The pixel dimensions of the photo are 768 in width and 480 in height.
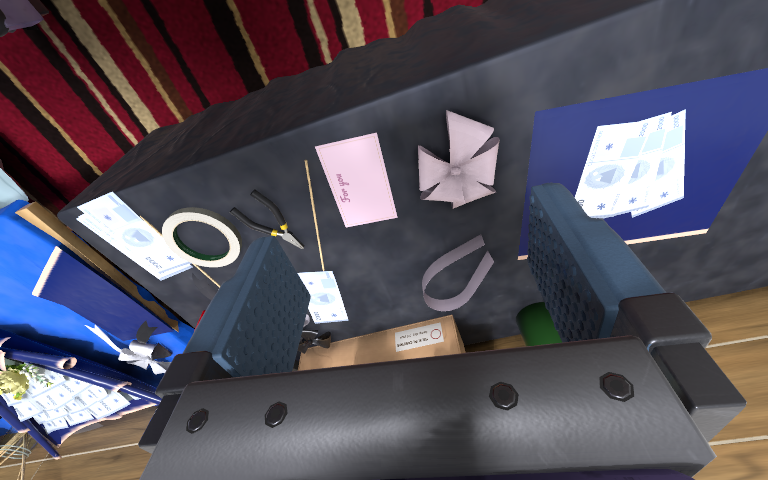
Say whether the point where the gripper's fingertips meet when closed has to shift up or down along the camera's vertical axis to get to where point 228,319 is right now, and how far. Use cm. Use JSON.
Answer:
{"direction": "down", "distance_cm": 2.0}

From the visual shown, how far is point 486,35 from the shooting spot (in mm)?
385

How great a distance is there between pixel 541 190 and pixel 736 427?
653mm

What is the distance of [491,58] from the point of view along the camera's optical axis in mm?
335

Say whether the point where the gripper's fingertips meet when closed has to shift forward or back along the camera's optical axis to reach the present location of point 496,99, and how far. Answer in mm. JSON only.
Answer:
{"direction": "forward", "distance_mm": 230}

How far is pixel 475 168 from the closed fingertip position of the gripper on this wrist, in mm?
302

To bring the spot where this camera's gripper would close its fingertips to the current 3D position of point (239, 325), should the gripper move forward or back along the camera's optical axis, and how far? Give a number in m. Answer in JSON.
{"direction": "back", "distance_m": 0.034}

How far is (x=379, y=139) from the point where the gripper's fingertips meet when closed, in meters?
0.285

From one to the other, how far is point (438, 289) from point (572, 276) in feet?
1.604

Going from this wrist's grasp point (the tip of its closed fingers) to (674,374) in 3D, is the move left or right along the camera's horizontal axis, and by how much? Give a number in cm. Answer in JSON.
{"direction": "right", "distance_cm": 4.4}

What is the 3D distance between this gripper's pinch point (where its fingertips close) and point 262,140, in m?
0.320

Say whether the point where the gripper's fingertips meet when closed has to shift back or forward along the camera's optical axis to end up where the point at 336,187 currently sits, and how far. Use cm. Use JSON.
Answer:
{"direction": "forward", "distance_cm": 29.7}

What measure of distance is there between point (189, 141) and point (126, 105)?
12.07 inches

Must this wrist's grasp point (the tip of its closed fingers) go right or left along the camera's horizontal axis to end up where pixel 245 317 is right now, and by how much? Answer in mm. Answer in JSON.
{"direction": "left", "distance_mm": 51}

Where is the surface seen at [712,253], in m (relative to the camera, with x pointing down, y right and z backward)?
(0.022, 0.530, -0.527)

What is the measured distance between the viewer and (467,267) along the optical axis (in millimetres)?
534

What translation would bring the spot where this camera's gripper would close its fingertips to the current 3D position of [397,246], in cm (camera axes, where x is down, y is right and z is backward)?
(0.6, 1.3, -36.9)

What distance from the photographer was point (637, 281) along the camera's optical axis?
73 millimetres

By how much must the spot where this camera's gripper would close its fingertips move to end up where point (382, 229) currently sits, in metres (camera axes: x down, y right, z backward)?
(-0.019, -0.010, -0.346)

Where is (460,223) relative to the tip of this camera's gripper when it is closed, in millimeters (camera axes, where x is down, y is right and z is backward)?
(-28, 103, -343)
